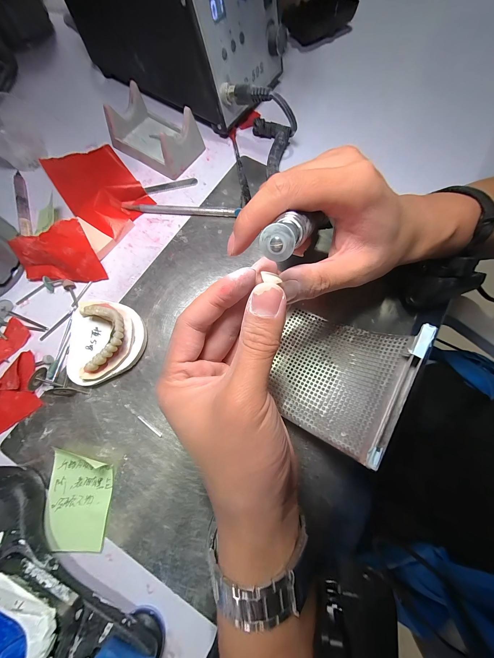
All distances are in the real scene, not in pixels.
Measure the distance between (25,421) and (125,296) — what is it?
0.139m

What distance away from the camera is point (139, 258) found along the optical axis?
25.2 centimetres

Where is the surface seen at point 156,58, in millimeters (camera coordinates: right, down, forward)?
(-104, -311, 267)

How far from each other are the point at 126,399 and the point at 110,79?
0.456m

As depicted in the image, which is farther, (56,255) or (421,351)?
(56,255)

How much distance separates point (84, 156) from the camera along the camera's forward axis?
0.290 meters

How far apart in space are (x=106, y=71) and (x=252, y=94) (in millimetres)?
243

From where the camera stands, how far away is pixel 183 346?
0.125 m

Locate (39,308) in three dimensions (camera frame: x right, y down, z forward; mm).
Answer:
(-209, -21, 235)

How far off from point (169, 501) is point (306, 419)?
0.424 feet

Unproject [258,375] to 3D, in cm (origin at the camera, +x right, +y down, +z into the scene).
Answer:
(0.6, 2.2, 11.1)

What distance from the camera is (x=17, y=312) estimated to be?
9.14 inches

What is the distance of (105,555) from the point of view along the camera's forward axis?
0.588 feet

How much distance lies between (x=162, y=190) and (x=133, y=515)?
0.328 m

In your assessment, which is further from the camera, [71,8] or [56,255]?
[71,8]

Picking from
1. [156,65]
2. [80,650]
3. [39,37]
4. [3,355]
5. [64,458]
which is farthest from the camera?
[39,37]

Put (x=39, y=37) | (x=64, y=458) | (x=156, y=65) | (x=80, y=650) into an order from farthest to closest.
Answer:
(x=39, y=37) > (x=156, y=65) > (x=64, y=458) > (x=80, y=650)

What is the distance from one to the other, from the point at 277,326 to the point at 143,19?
371mm

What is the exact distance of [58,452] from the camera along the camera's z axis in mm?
197

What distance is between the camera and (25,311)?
0.763 ft

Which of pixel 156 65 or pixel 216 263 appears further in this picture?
pixel 156 65

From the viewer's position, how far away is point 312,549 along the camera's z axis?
0.562ft

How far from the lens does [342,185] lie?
116 millimetres
